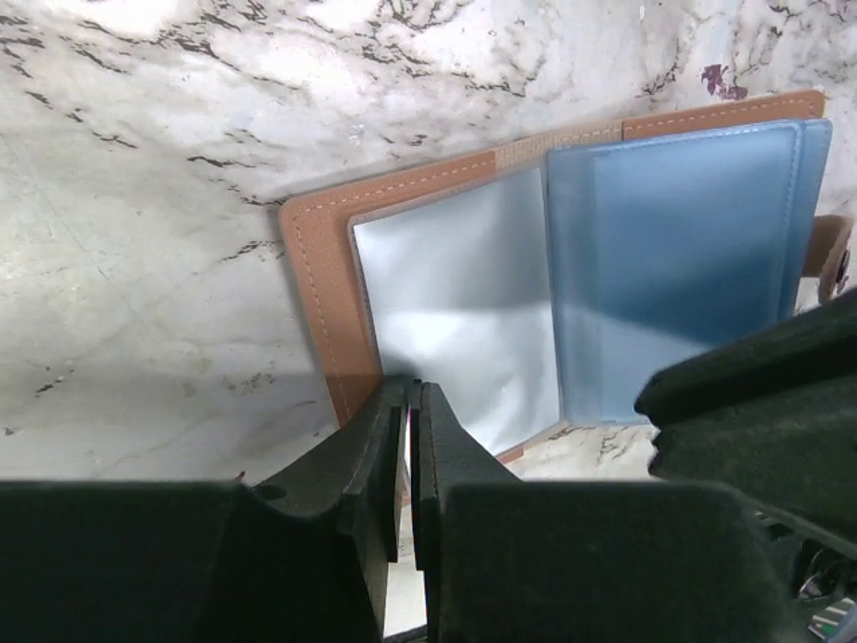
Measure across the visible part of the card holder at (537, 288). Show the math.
True size ~ 12.8 cm
Edge pixels: (375, 336), (808, 236)
Size in pixels = sqrt((808 - 375)**2 + (336 - 236)**2) = 444 px
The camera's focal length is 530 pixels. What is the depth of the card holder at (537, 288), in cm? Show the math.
Depth = focal length * true size / size in pixels = 530 * 12.8 / 444 = 15.3 cm
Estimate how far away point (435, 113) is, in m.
0.134
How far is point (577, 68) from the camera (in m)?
0.148
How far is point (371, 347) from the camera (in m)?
0.145
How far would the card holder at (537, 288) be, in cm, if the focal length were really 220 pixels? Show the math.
Depth = focal length * true size / size in pixels = 220 * 12.8 / 444 = 6.3 cm
